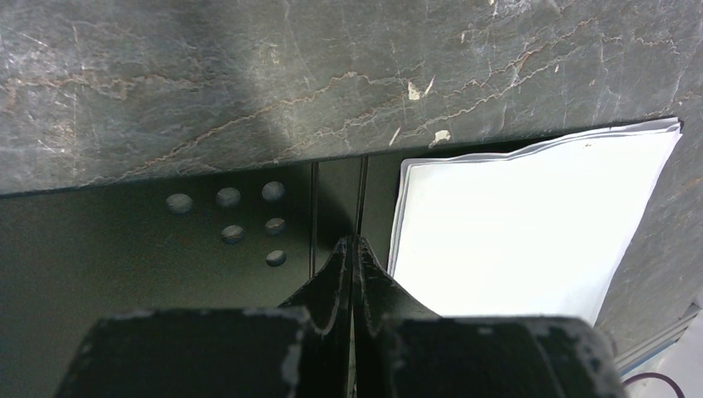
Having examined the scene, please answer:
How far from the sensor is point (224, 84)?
103 millimetres

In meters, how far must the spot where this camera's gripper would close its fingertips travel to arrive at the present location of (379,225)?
0.015

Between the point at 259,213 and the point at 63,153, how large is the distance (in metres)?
0.057

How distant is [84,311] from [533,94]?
0.634ft

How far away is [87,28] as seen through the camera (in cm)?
8.4

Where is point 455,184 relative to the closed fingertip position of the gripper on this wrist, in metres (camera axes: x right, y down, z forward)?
(0.046, -0.026, 0.013)

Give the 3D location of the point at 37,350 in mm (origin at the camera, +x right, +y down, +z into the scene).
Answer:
(-105, 49, 117)

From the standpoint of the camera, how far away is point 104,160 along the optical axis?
99 mm

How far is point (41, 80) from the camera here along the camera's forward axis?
0.085 metres

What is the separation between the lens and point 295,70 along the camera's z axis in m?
0.110

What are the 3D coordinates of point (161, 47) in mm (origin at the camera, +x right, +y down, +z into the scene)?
(-51, -40, 92)

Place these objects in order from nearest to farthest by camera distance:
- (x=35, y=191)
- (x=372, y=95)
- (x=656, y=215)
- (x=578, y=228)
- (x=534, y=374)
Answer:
(x=534, y=374)
(x=35, y=191)
(x=372, y=95)
(x=578, y=228)
(x=656, y=215)

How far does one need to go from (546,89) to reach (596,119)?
0.050 meters

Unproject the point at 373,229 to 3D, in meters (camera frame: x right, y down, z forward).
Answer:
(0.007, 0.012, 0.156)

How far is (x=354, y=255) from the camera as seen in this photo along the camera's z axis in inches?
4.74

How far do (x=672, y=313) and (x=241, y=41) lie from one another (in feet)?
2.082

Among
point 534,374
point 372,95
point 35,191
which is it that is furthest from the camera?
point 372,95

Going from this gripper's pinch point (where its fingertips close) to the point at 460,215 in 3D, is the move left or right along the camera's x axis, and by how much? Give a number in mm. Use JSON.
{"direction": "right", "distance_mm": 52}

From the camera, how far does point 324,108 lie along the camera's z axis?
0.120 metres

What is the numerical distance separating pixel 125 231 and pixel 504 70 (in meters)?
0.150

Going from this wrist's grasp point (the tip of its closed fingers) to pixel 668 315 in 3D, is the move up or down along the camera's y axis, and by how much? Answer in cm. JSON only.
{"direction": "down", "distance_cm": 13.8}

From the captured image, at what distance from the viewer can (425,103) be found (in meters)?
0.137

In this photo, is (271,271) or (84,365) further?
(271,271)

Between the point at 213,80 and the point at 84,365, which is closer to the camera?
the point at 84,365

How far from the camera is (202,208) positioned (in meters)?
0.118

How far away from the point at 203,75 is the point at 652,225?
35.9 cm

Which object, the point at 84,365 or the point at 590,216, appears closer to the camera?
the point at 84,365
